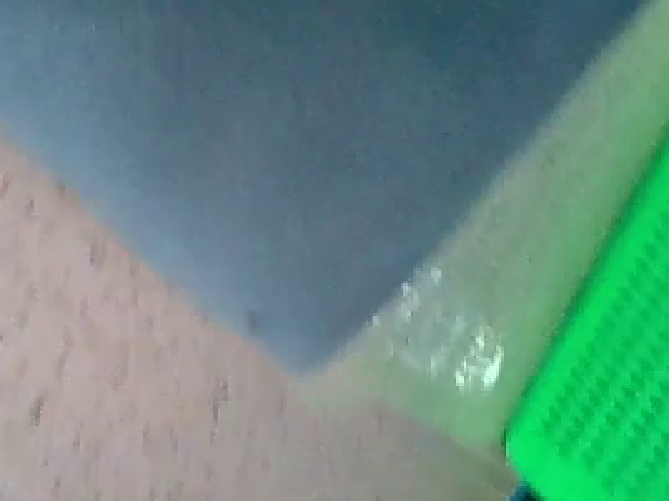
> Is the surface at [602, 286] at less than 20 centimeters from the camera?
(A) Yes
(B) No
(B) No
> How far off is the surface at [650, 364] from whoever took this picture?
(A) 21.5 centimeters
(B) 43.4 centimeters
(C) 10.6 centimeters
(B) 43.4 centimeters
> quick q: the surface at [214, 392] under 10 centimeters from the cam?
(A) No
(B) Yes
(A) No
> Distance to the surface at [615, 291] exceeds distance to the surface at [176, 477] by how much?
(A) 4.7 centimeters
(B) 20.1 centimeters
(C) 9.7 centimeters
(B) 20.1 centimeters
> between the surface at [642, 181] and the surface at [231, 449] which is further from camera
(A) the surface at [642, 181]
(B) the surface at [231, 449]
(A) the surface at [642, 181]
